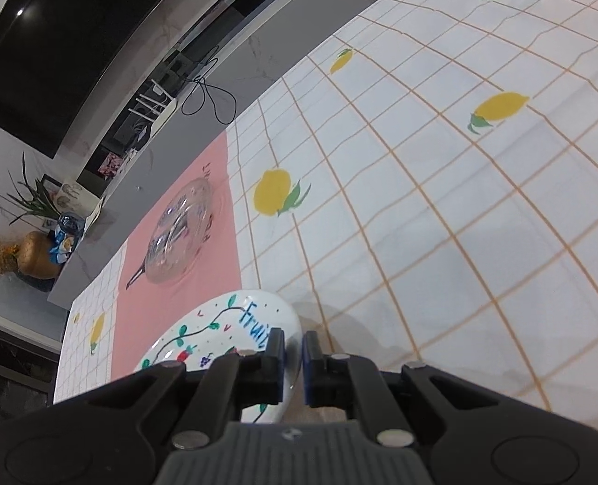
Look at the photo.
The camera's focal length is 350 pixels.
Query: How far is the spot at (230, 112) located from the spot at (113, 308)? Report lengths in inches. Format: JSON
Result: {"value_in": 42.7}
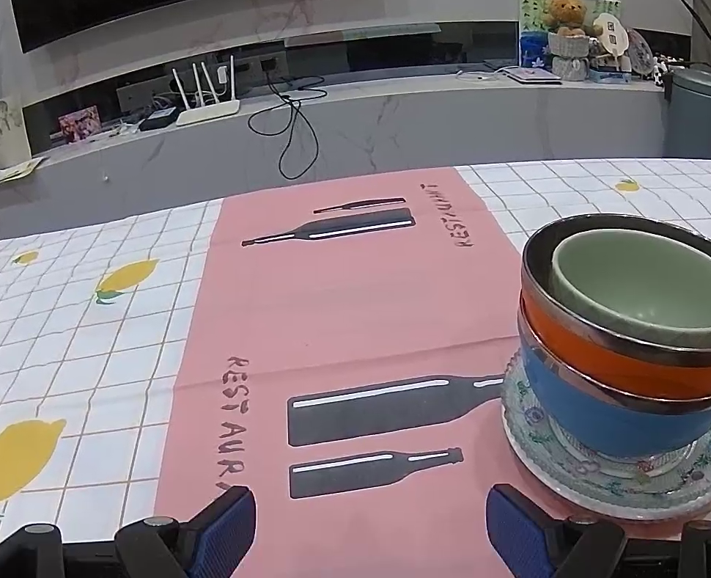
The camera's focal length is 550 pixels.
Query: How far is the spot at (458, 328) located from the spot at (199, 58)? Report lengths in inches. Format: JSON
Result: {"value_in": 60.2}
